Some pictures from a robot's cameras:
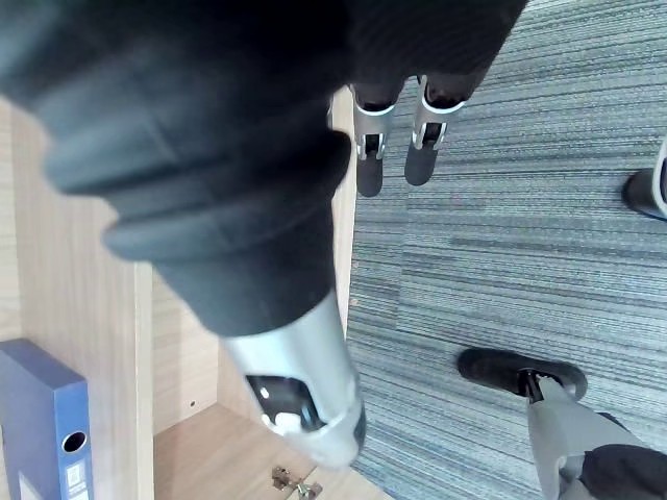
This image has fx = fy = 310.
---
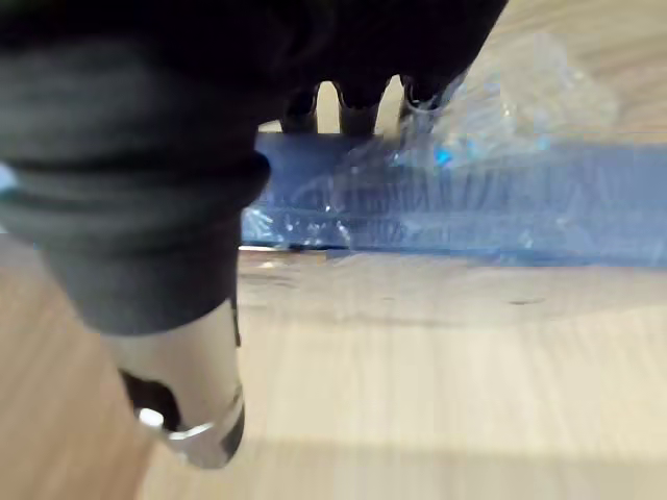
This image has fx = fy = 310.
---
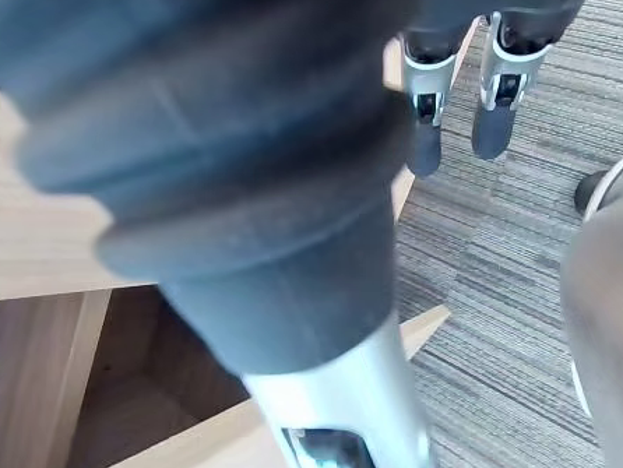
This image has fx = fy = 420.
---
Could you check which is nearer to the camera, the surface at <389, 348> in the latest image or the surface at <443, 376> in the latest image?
The nearer one is the surface at <389, 348> in the latest image.
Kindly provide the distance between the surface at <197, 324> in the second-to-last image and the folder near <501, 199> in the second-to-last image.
roughly 129 millimeters
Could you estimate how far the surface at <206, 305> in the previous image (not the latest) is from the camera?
67 millimeters, roughly.
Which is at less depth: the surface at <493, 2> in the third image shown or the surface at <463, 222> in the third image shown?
The surface at <493, 2> in the third image shown is closest.
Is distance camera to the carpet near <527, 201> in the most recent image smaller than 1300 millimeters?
yes
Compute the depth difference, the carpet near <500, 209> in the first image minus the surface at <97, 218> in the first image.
204 millimeters more distance.
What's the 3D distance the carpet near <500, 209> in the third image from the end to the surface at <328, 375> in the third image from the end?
Somewhere around 584 millimeters.
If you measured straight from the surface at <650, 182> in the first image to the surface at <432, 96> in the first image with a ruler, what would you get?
Roughly 523 millimeters in a straight line.
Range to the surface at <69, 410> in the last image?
303 millimeters, roughly.
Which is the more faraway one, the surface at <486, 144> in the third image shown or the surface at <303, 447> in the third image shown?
My answer is the surface at <486, 144> in the third image shown.
